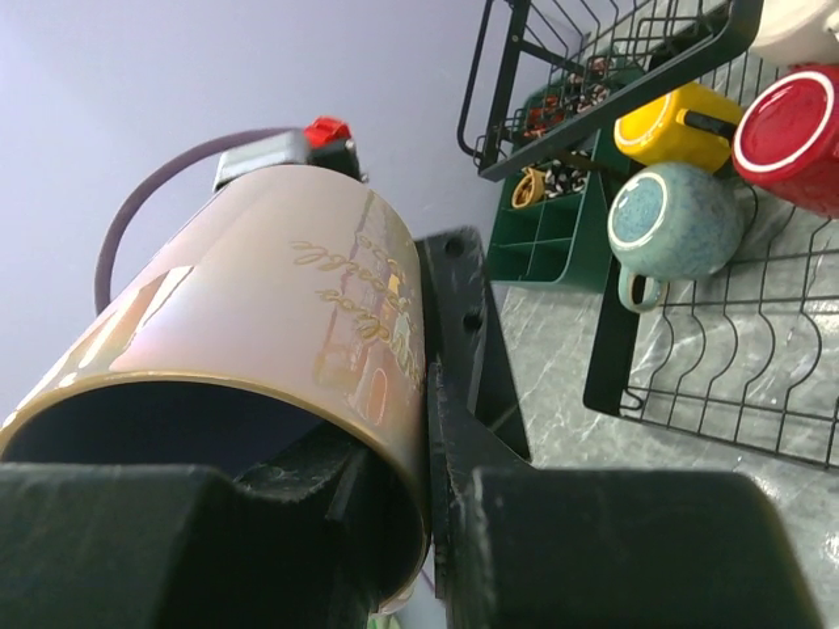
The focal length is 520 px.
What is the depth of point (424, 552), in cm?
5.4
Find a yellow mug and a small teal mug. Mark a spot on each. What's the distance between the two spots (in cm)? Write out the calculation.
Yellow mug: at (688, 125), depth ≈ 46.1 cm
Small teal mug: at (677, 222), depth ≈ 43.6 cm
Gap in the image plane ≈ 9.5 cm
Depth gap = 46.1 - 43.6 = 2.5 cm
Straight-line distance = sqrt(gap in the image plane^2 + depth gap^2) = sqrt(9.5^2 + 2.5^2) = 9.8 cm
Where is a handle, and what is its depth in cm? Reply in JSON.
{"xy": [627, 278], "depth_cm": 49.6}
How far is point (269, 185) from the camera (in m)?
0.144
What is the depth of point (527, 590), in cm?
3.0
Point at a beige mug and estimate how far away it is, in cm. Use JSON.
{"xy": [269, 324], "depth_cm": 9.4}
